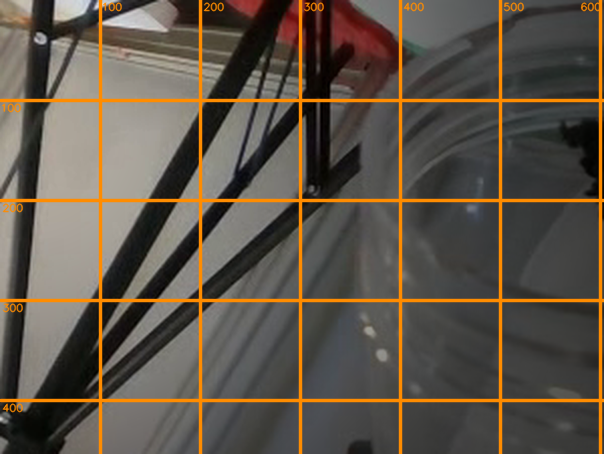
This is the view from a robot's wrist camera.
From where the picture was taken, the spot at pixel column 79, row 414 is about 0.95 m away.
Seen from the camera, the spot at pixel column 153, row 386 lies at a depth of 1.34 m.
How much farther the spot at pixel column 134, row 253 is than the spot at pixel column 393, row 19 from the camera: 0.14 m.
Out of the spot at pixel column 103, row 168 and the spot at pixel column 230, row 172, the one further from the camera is the spot at pixel column 103, row 168.
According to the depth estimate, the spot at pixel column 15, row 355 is 0.96 m from the camera.
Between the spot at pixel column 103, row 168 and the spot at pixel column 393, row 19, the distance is 1.24 m.
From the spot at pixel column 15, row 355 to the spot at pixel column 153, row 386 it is 0.38 m.
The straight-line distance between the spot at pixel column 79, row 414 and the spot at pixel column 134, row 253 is 0.13 m.
